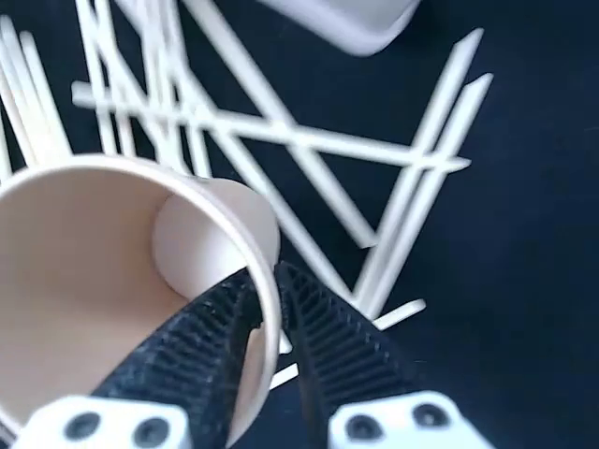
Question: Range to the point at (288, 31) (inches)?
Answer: 8.2

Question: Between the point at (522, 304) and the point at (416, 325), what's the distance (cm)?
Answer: 5.8

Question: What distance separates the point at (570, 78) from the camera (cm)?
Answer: 21.8

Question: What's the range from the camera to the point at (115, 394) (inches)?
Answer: 3.3

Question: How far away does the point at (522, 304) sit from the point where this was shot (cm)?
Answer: 22.4

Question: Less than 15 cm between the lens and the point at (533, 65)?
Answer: no

